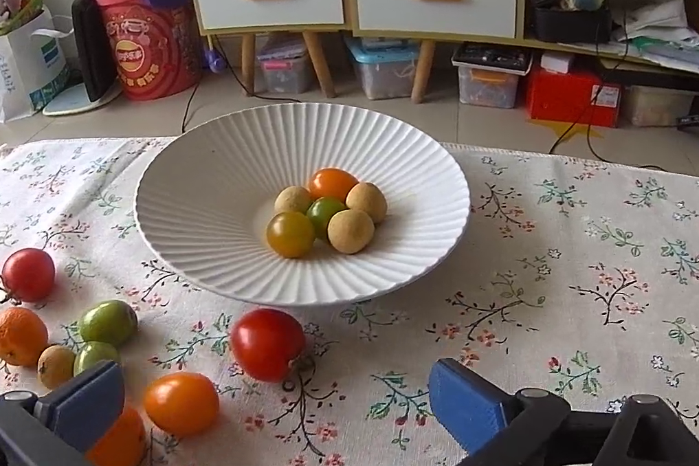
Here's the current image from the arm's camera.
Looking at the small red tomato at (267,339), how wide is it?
0.036 metres
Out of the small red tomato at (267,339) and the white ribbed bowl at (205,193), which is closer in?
the small red tomato
